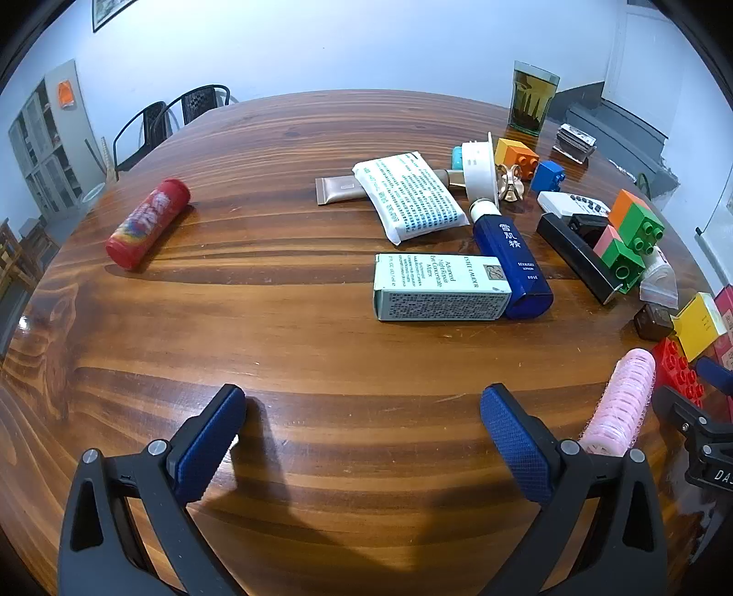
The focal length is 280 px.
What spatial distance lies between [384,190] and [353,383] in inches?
4.77

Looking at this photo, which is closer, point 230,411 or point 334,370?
point 230,411

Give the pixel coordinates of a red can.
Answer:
(149, 223)

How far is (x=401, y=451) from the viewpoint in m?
0.10

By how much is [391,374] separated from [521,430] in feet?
0.20

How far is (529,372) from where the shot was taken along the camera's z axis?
0.12m

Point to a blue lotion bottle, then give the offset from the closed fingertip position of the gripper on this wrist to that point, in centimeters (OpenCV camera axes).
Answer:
(511, 257), offset (8.2, -6.2, 0.5)

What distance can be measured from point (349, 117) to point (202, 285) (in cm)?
33.9

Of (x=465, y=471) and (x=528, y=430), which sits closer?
(x=528, y=430)

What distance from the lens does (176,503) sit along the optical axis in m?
0.04

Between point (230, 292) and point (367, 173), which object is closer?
point (230, 292)

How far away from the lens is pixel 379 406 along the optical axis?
113 millimetres

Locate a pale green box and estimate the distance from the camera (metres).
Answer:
(440,287), 0.120 metres

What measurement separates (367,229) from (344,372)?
0.327ft

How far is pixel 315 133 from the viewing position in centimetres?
30.5

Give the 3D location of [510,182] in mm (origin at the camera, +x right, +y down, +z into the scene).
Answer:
(122, -101, 190)

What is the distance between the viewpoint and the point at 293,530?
0.264 ft

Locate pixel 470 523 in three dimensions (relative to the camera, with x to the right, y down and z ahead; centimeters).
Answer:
(4.3, 8.6, 8.0)

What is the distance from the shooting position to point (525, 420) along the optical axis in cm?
7.7

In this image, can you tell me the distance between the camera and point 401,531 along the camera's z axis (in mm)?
81
